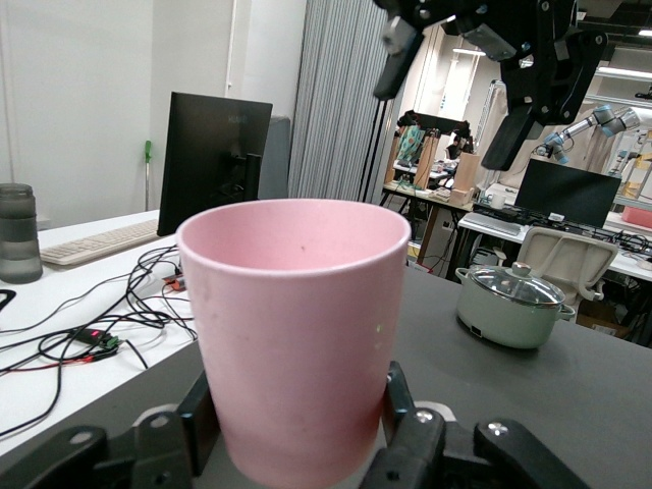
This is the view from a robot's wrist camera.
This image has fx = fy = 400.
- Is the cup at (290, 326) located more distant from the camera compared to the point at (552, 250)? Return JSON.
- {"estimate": false}
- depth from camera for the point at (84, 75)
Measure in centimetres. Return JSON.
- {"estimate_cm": 210.0}
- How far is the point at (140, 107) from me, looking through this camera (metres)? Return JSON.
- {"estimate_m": 2.439}
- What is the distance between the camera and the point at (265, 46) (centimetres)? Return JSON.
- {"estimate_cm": 226.0}
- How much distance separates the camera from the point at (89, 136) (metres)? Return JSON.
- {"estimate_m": 2.216}
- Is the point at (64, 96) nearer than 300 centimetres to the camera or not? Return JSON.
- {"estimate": true}
